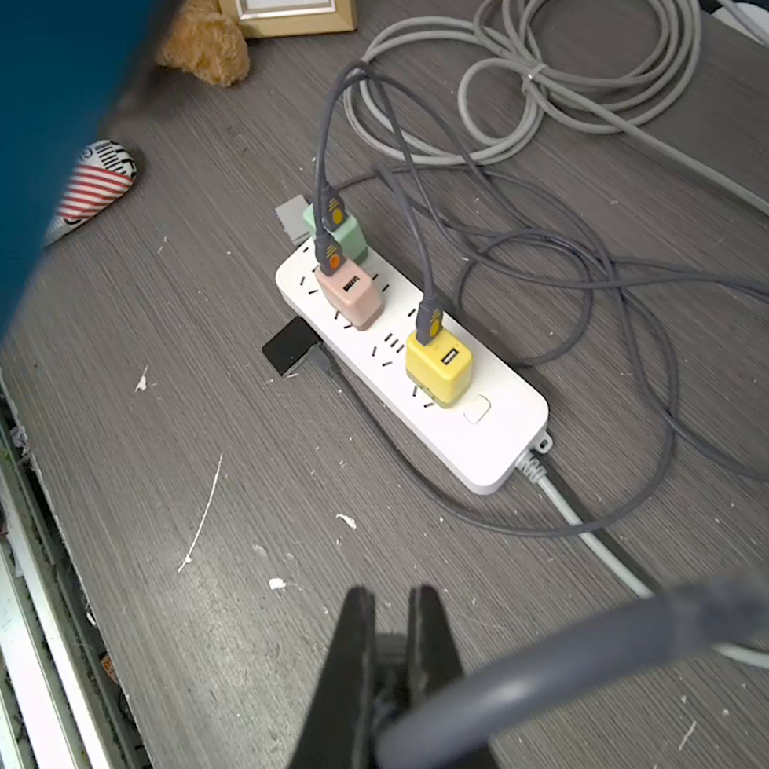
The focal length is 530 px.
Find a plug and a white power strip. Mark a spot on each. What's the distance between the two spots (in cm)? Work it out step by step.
Plug: pixel (348, 287), depth ~ 36.2 cm
White power strip: pixel (479, 434), depth ~ 34.6 cm
Offset across the image ~ 12.6 cm
Depth offset = 36.2 - 34.6 = 1.6 cm
Straight-line distance = sqrt(offset across the image**2 + depth offset**2) = sqrt(12.6**2 + 1.6**2) = 12.7 cm
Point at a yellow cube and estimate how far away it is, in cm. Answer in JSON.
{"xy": [437, 362], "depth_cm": 32.3}
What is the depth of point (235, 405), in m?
0.420
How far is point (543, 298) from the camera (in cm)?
41.1
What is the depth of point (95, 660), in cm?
36.8
